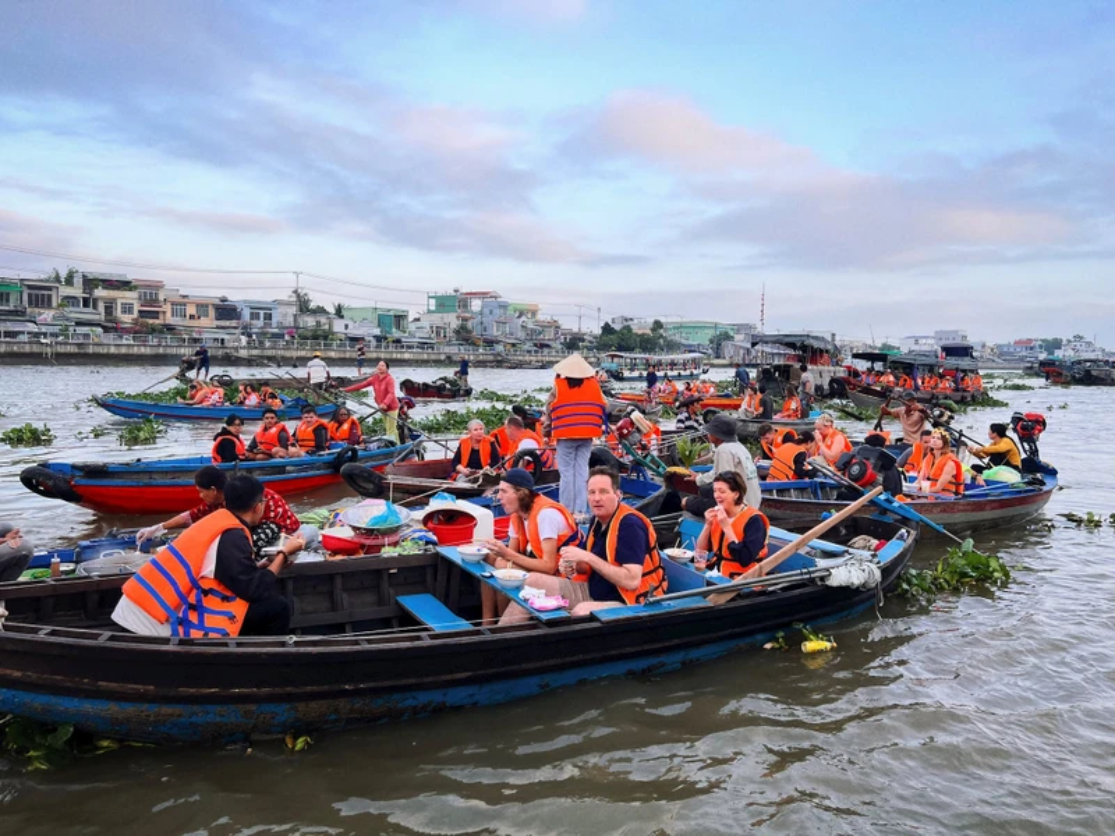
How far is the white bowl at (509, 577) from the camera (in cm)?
603.1
